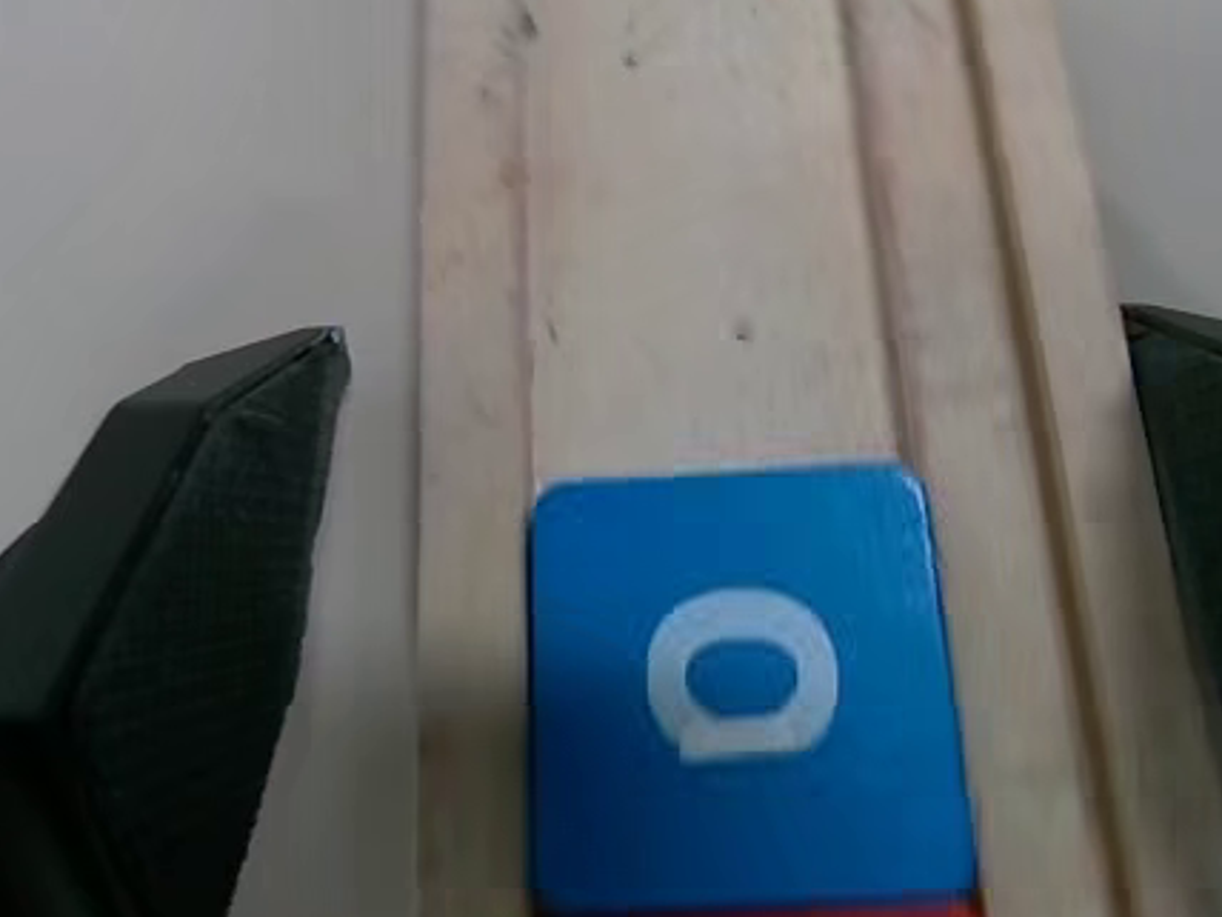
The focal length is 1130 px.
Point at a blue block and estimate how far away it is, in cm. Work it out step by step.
Location: (746, 721)
Edge pixels: (733, 475), (755, 906)
Size in the image = sqrt((755 - 733)^2 + (906 - 475)^2) = 432 px
Actual size: about 3.2 cm
Depth = focal length * actual size / size in the image = 1130 * 3.2 / 432 = 8.4 cm
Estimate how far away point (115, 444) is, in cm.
7.3
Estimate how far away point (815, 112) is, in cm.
11.1
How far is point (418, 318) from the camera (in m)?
0.111
